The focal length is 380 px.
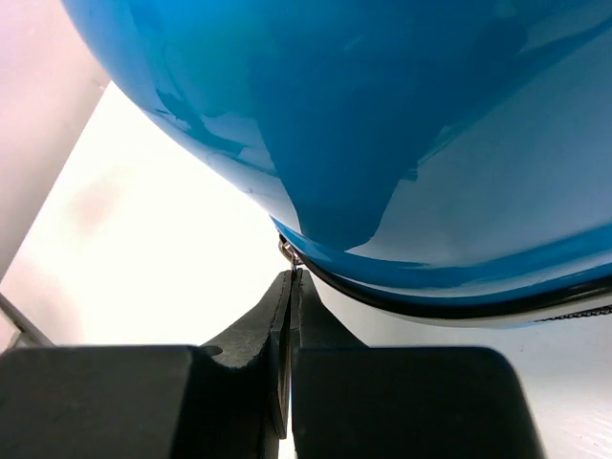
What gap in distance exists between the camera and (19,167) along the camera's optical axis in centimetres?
59.4

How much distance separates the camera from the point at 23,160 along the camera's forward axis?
1.958 feet

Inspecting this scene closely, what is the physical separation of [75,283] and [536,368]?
1.473 ft

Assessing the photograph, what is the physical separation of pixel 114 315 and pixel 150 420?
1.288 ft

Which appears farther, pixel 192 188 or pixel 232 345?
pixel 192 188

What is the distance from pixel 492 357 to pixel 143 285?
1.254 ft

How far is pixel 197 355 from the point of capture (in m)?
0.037

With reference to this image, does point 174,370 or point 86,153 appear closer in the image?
point 174,370

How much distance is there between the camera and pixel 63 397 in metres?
0.034

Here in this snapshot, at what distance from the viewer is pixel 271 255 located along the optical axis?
0.308 meters

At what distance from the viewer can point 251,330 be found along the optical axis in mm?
91

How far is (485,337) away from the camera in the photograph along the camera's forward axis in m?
0.207

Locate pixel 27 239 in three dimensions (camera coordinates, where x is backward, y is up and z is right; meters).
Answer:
(-0.563, -0.011, -0.393)

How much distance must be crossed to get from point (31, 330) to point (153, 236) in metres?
0.197

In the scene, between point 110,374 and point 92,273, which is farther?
point 92,273

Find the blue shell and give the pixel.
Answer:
[402,114]

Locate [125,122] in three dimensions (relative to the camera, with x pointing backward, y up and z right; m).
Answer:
(-0.541, 0.153, -0.242)

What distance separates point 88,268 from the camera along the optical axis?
436 millimetres
